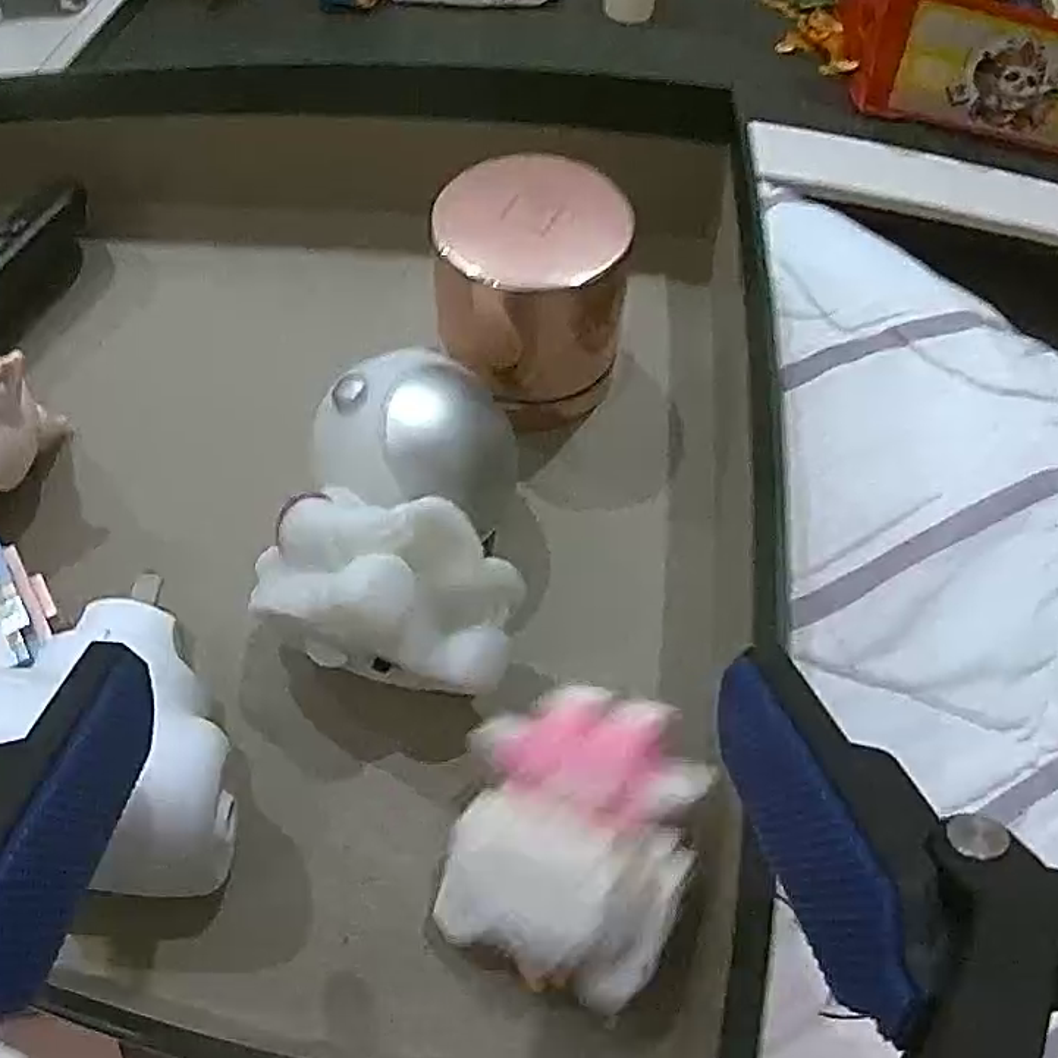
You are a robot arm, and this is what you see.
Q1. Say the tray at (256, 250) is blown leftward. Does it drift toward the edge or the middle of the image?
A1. The edge.

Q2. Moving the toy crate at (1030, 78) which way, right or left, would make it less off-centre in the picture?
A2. Left.

